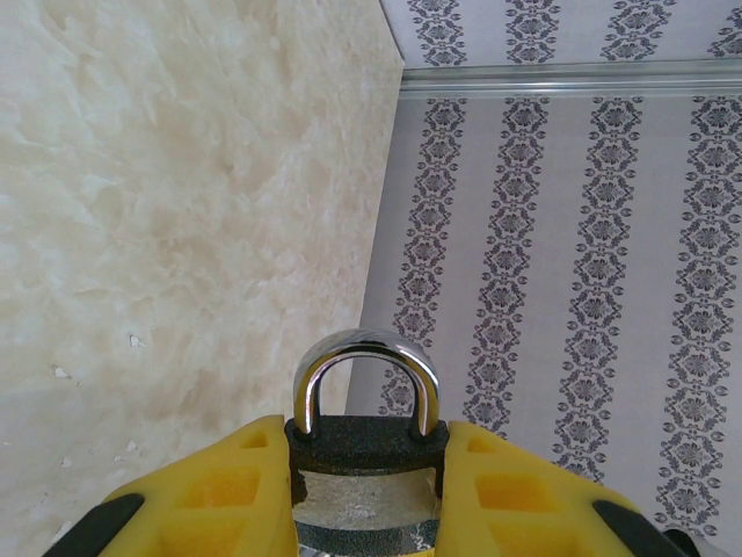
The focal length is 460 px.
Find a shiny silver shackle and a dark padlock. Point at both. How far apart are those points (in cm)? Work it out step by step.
Shiny silver shackle: pixel (354, 342), depth: about 8.2 cm
Dark padlock: pixel (366, 472), depth: about 8.3 cm
Difference in the image plane: about 2.4 cm
Depth difference = 8.3 - 8.2 = 0.1 cm
Total distance = sqrt(difference in the image plane^2 + depth difference^2) = sqrt(2.4^2 + 0.1^2) = 2.4 cm
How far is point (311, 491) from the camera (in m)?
0.09
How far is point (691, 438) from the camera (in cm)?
60.8
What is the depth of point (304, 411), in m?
0.09
